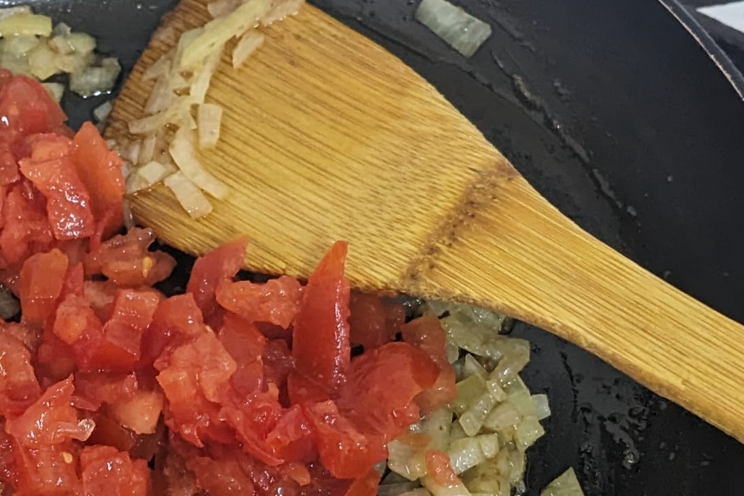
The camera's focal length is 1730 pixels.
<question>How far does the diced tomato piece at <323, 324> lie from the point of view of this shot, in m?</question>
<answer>0.327 m.</answer>
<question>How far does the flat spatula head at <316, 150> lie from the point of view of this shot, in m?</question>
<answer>0.343 m.</answer>
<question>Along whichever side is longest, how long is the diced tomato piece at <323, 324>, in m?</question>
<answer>0.028 m.</answer>
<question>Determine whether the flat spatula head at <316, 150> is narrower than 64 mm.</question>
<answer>Yep.</answer>
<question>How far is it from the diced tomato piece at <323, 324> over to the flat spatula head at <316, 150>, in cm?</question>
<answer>3.9 cm.</answer>
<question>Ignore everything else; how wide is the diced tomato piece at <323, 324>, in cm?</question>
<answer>1.0 cm.</answer>
